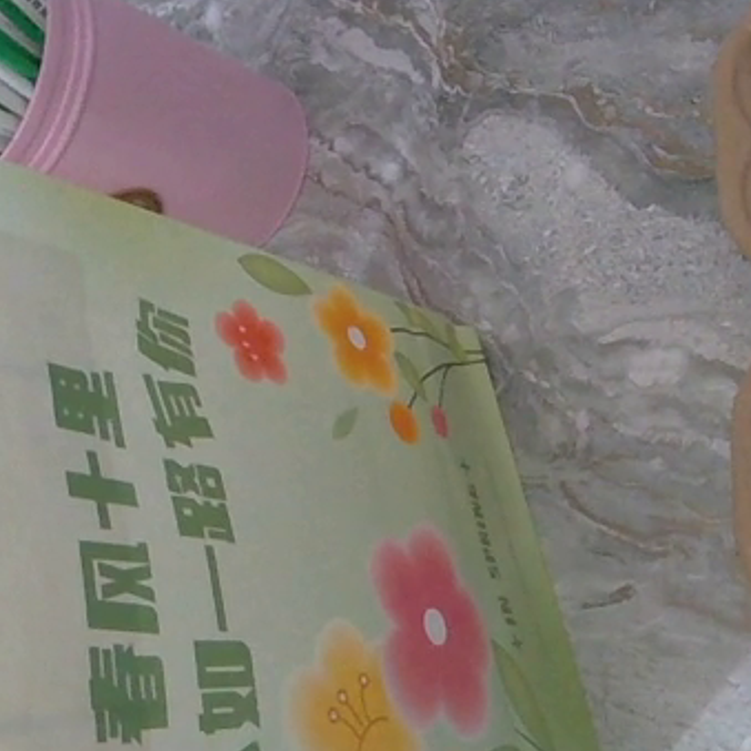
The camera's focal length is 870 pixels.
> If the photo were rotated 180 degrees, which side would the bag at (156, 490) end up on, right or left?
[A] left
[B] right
[B] right
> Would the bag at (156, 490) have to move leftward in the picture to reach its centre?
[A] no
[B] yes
[A] no
